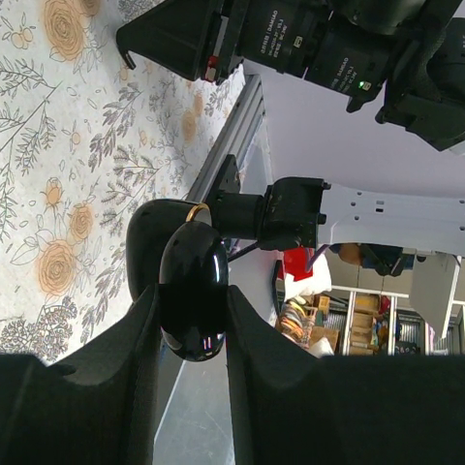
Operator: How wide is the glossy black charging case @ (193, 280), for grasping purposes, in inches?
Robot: ~0.9 in
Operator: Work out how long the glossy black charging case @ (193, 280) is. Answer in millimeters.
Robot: ~46 mm
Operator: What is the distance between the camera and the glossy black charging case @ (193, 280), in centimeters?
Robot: ~13.0 cm
